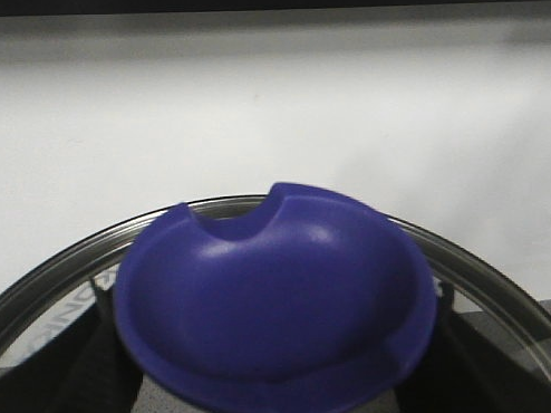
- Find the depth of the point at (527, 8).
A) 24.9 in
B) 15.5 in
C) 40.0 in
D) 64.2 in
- B)
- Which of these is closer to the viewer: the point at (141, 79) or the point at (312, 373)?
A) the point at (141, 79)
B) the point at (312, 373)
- B)
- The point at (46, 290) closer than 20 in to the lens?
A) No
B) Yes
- B)
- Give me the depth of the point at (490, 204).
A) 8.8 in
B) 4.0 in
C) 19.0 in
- C)
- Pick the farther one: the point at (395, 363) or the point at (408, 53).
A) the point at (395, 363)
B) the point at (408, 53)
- B)
